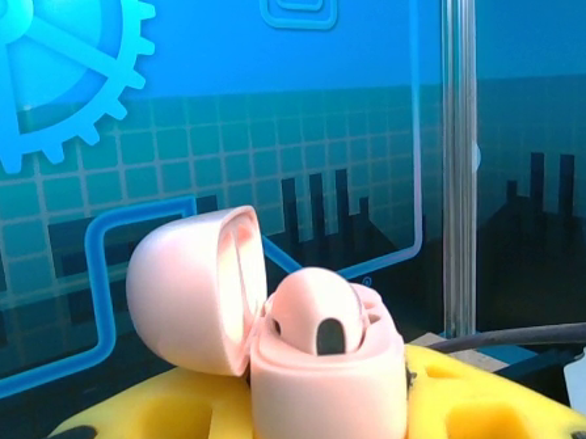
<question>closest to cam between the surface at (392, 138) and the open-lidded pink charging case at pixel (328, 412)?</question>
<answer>The open-lidded pink charging case at pixel (328, 412).</answer>
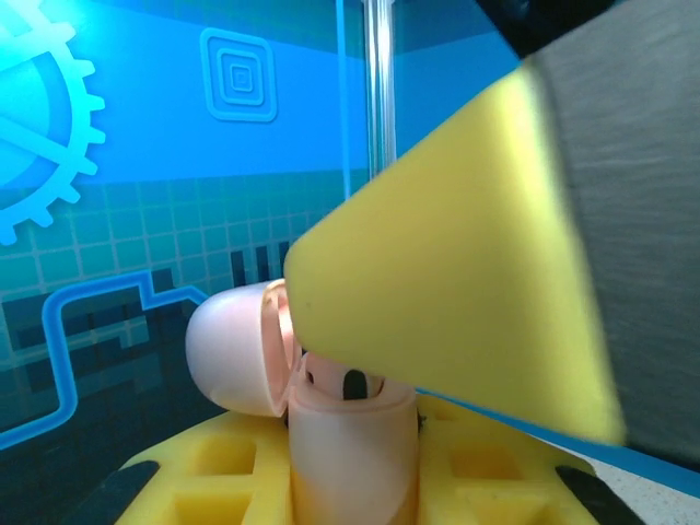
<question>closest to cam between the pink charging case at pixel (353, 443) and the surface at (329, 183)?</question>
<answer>The pink charging case at pixel (353, 443).</answer>
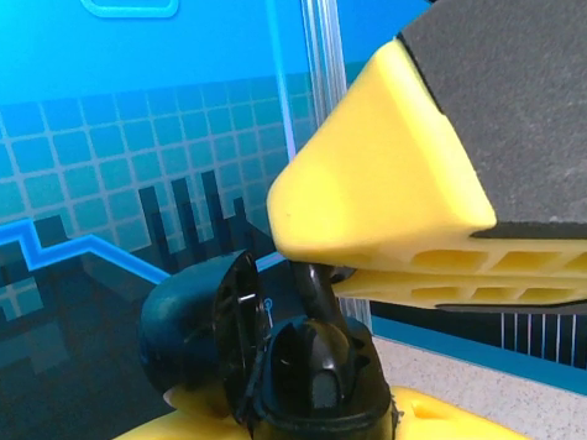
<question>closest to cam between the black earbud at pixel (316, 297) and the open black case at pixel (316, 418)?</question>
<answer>The open black case.</answer>
